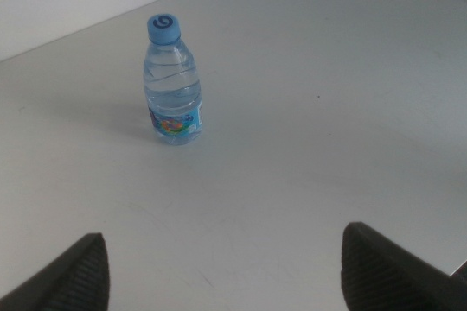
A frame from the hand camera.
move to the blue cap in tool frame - 55 millimeters left, 54 millimeters up, 295 millimeters forward.
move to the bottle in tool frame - 50 millimeters left, 2 millimeters up, 304 millimeters forward.
